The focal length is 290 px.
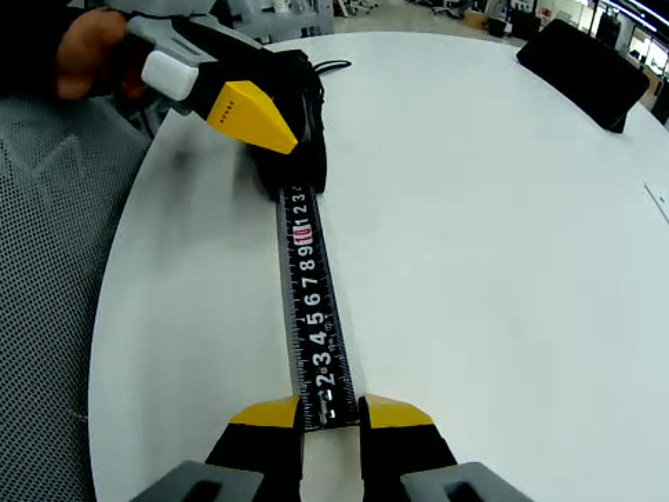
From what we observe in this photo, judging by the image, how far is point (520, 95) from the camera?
29.3 centimetres

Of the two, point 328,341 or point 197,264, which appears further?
point 197,264

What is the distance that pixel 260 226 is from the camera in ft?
0.604

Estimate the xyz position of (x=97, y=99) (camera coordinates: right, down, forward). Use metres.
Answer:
(-0.242, -0.160, 0.196)

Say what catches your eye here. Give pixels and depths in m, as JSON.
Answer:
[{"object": "blade", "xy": [308, 309], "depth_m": 0.135}]

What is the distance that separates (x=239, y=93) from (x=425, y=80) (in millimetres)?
268

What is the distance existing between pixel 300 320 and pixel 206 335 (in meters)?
0.058

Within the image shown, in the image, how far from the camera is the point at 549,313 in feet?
0.460

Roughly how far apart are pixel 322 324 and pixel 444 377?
0.067m

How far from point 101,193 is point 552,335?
1.187ft

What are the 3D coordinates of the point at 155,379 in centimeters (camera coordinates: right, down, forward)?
(-10.0, 7.2, 13.0)

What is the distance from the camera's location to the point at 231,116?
0.129m

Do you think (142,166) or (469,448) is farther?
(142,166)

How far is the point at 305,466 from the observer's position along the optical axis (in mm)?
107

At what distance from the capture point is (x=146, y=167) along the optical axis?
0.237m

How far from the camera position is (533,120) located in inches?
10.11

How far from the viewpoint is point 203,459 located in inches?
4.22

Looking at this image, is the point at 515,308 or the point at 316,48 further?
the point at 316,48
